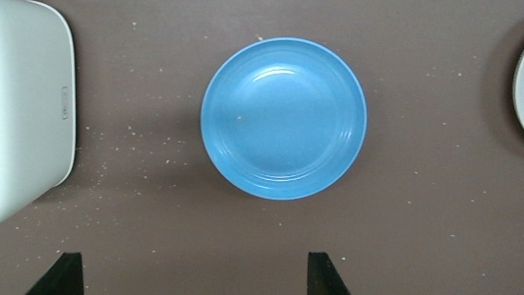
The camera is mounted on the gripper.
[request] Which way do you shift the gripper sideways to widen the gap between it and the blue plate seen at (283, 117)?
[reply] Left.
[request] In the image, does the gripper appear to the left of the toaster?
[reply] No.
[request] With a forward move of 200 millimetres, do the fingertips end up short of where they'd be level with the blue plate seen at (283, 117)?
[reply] Yes.
